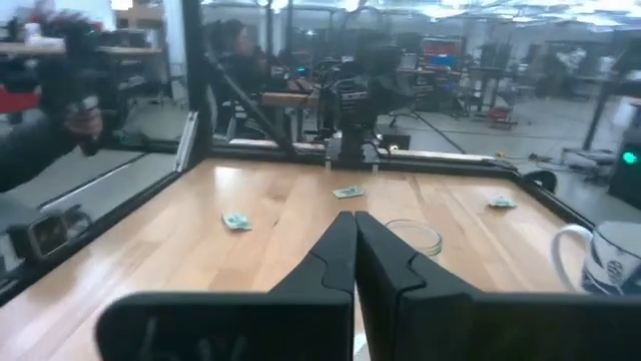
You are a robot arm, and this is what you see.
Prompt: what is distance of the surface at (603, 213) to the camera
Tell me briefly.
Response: The camera is separated from the surface at (603, 213) by 2810 millimeters.

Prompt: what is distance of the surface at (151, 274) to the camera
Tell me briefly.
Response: The camera is separated from the surface at (151, 274) by 373 millimeters.

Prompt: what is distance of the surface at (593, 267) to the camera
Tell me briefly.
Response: The camera is separated from the surface at (593, 267) by 297 millimeters.

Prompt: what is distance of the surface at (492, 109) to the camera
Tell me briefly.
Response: The camera is separated from the surface at (492, 109) by 3887 millimeters.

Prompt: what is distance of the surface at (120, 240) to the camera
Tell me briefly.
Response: The camera is separated from the surface at (120, 240) by 436 millimeters.

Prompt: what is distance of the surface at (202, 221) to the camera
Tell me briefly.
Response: The camera is separated from the surface at (202, 221) by 495 millimeters.

